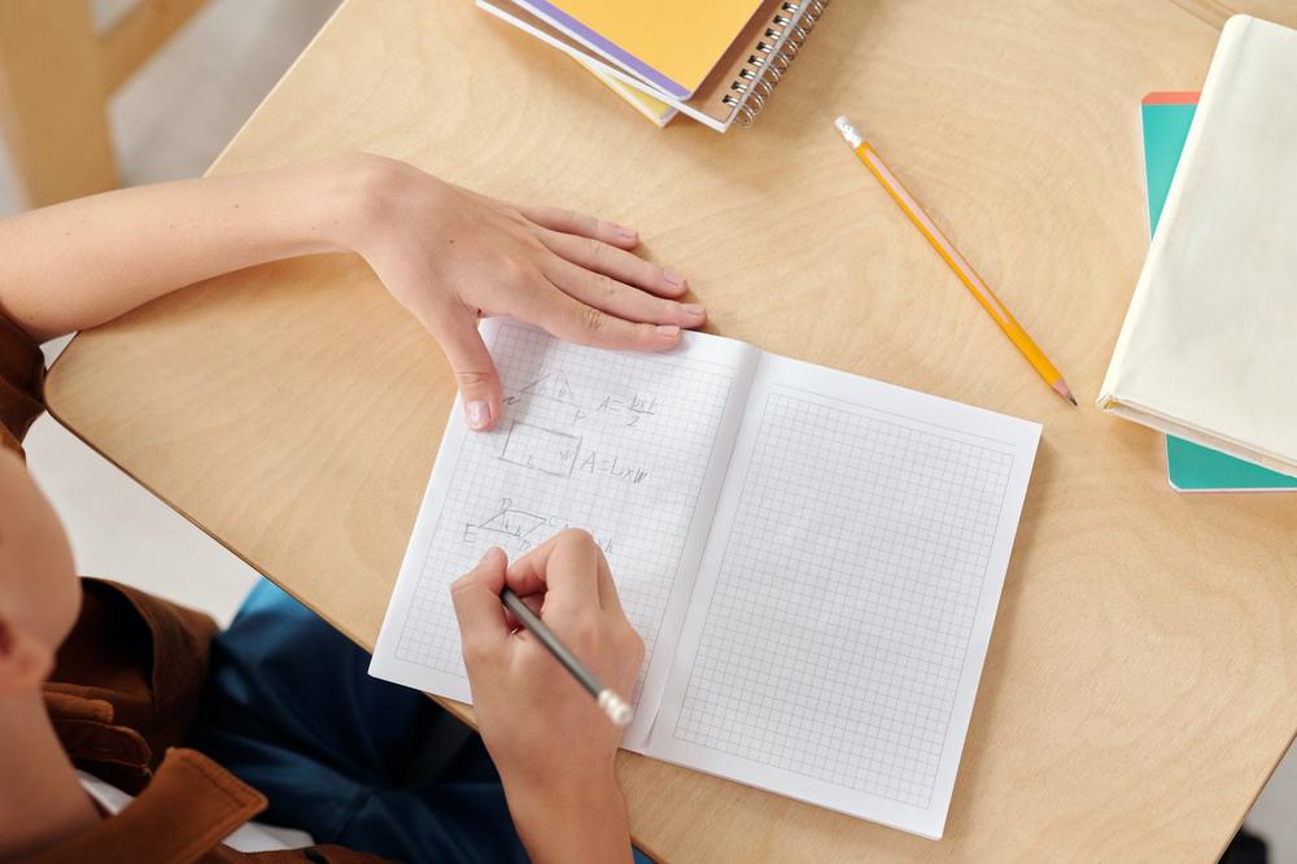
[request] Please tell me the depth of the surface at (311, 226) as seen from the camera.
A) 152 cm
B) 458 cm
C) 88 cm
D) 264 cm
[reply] C)
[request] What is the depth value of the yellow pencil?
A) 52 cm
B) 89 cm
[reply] B)
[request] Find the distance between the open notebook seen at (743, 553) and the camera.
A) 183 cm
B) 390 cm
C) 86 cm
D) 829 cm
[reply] C)
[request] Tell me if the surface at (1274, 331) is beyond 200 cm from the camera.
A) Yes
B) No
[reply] B)
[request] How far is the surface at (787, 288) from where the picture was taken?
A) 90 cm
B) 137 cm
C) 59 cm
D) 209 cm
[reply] A)
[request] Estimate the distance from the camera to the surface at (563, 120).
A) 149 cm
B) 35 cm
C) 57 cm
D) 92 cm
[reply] D)
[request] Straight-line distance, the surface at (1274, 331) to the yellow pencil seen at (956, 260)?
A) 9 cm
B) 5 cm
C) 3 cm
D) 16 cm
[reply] D)
